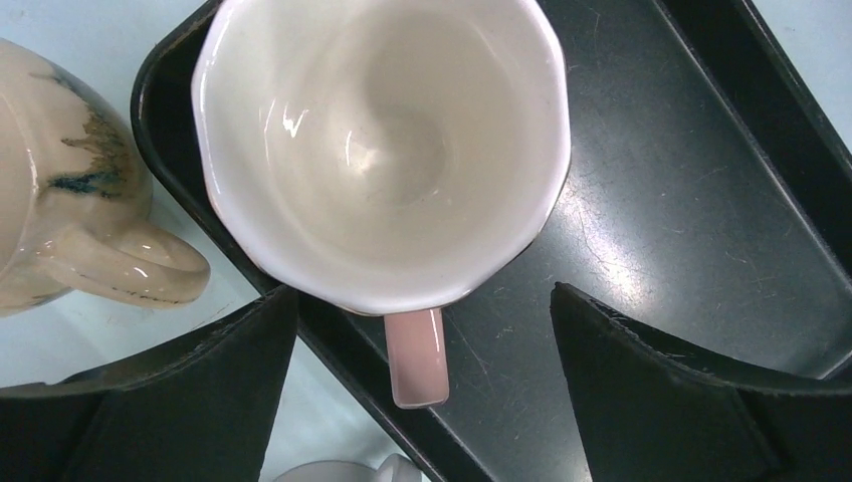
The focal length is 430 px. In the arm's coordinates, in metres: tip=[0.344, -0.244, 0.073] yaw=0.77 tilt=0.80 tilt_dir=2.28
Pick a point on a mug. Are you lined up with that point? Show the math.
Mug: at (365, 87)
Spot straight below the gripper: (424, 296)
Error right in the image ≈ -0.017 m
Error up in the image ≈ 0.063 m
Image right, in the arm's axes = (cos(yaw), sin(yaw)) = (cos(0.77), sin(0.77)) = (0.718, 0.696)
Image up, in the arm's axes = (-sin(yaw), cos(yaw)) = (-0.696, 0.718)
Move = error right × image right + error up × image up = -0.017 × (0.718, 0.696) + 0.063 × (-0.696, 0.718) = (-0.056, 0.033) m
New position = tip + move = (0.344, -0.244) + (-0.056, 0.033) = (0.288, -0.211) m
Distance to move = √((-0.056)² + 0.033²) = 0.065 m
Lined up (within 0.02 m)? 0.065 ≥ 0.02, so no
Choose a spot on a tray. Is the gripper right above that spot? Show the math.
Tray: at (696, 233)
Spot straight below the gripper: (424, 296)
Error right in the image ≈ 0.140 m
Error up in the image ≈ 0.017 m
Image right, in the arm's axes = (cos(yaw), sin(yaw)) = (cos(0.77), sin(0.77)) = (0.718, 0.696)
Image up, in the arm's axes = (-sin(yaw), cos(yaw)) = (-0.696, 0.718)
Move = error right × image right + error up × image up = 0.140 × (0.718, 0.696) + 0.017 × (-0.696, 0.718) = (0.089, 0.110) m
New position = tip + move = (0.344, -0.244) + (0.089, 0.110) = (0.433, -0.134) m
Distance to move = √(0.089² + 0.110²) = 0.141 m
Lined up (within 0.02 m)? 0.141 ≥ 0.02, so no
